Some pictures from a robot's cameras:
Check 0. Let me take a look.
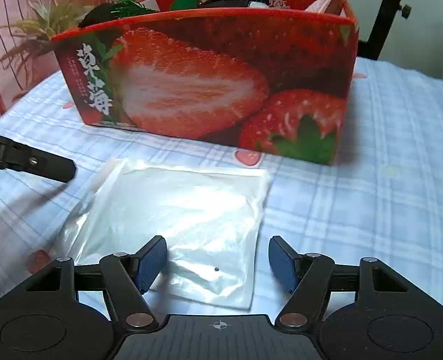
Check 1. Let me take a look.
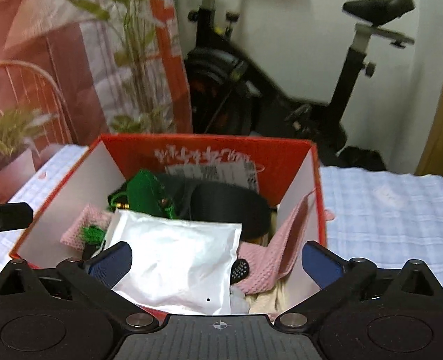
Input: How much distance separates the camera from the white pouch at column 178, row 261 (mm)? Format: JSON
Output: {"value_mm": 248}
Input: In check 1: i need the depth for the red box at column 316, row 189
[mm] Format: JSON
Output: {"value_mm": 249}
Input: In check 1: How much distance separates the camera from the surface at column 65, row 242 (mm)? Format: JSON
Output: {"value_mm": 271}
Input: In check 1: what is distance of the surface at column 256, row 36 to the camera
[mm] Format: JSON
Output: {"value_mm": 1089}
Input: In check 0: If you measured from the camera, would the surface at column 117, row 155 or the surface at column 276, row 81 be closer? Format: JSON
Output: {"value": "surface at column 276, row 81"}
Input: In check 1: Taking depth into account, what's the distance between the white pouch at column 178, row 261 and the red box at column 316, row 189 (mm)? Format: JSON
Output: {"value_mm": 153}
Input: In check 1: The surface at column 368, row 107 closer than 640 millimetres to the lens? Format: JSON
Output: {"value": false}
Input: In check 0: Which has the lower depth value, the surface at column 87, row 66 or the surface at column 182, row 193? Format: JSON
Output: {"value": "surface at column 182, row 193"}
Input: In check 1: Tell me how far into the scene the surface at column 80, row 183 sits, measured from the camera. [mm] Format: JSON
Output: {"value_mm": 318}
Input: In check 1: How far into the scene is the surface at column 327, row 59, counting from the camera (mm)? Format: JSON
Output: {"value_mm": 993}
